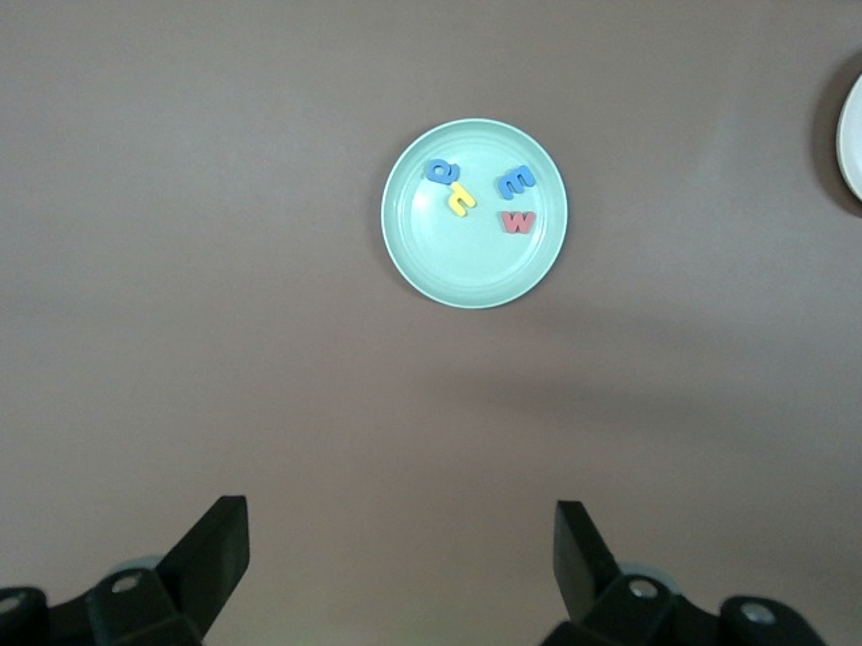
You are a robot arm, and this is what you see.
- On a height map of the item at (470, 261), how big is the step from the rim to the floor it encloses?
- approximately 2.0 centimetres
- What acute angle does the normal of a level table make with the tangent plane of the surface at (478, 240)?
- approximately 88°
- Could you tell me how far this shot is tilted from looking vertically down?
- approximately 10°
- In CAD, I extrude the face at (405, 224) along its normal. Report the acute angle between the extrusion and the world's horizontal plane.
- approximately 66°
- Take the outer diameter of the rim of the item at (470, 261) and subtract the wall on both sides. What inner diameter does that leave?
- approximately 18.8 centimetres
